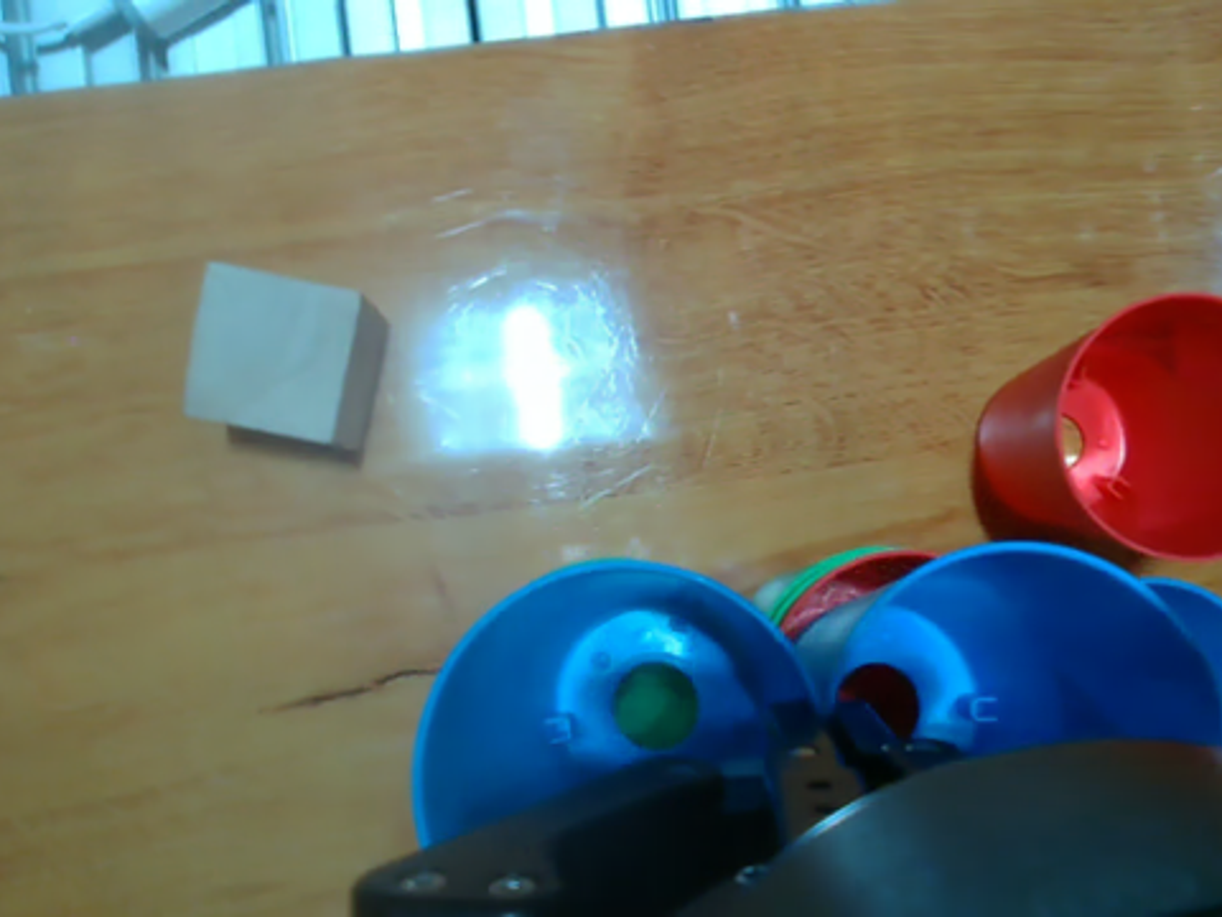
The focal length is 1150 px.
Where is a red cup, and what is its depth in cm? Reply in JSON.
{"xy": [1179, 385], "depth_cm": 37.8}
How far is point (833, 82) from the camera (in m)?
0.418
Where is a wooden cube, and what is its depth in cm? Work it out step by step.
Position in the image: (286, 365)
Edges: (194, 338), (379, 375)
Span in the image = √((379 - 194)² + (375 - 338)²) = 189 px
Physical span ≈ 6.0 cm
Depth = focal length · physical span / span in the image = 1150 · 6.0 / 189 = 36.5 cm
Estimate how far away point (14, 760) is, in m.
0.393
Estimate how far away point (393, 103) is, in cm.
41.0
